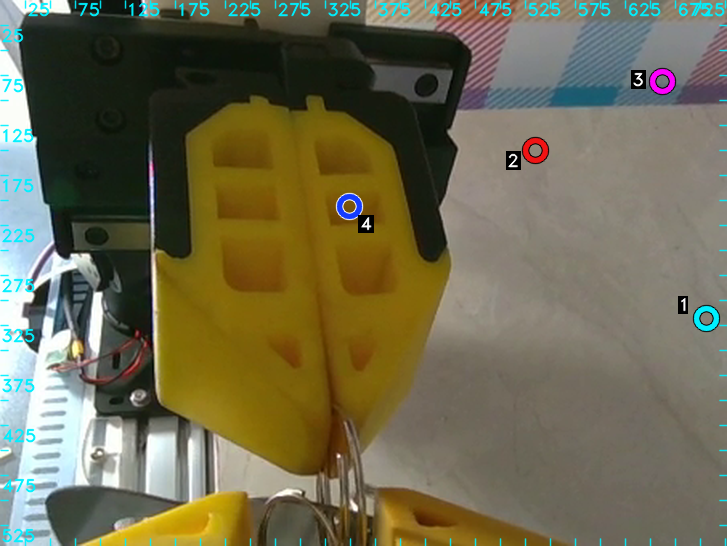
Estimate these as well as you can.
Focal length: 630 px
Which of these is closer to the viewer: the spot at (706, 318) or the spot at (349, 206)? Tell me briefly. Should be the spot at (349, 206).
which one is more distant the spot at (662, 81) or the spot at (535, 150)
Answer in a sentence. The spot at (662, 81) is the more distant one.
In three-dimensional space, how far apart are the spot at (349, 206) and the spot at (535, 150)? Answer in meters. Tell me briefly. 0.637 m
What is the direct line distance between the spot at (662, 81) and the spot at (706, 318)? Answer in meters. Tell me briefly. Straight line: 0.389 m.
